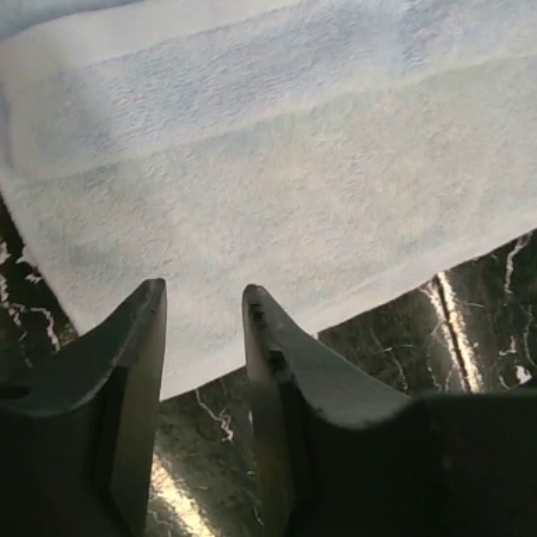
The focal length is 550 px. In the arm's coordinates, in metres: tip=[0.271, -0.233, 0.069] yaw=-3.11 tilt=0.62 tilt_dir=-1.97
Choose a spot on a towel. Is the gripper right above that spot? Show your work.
Towel: pixel (318, 94)
Where the gripper would land: (160, 231)
Offset right in the image ≈ 0.061 m
Offset up in the image ≈ 0.049 m
Image right, in the arm's axes = (cos(yaw), sin(yaw)) = (cos(-3.11), sin(-3.11)) = (-1.000, -0.032)
Image up, in the arm's axes = (-sin(yaw), cos(yaw)) = (0.032, -1.000)
Move = offset right * image right + offset up * image up = 0.061 * (-1.000, -0.032) + 0.049 * (0.032, -1.000) = (-0.059, -0.051) m
New position = tip + move = (0.271, -0.233) + (-0.059, -0.051) = (0.212, -0.284) m
Distance to move = sqrt((-0.059)^2 + (-0.051)^2) = 0.078 m
Lined up (within 0.02 m)? 0.078 >= 0.02, so no
